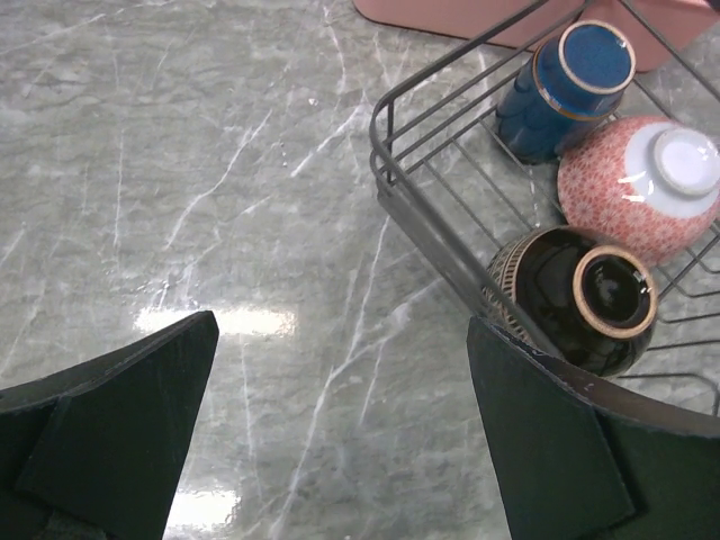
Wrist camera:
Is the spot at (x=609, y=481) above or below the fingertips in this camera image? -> below
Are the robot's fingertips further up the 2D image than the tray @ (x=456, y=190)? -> no
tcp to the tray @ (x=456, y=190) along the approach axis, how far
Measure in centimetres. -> 19
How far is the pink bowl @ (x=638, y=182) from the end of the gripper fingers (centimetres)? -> 25
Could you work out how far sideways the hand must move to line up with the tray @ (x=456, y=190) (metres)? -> 0.08 to the right
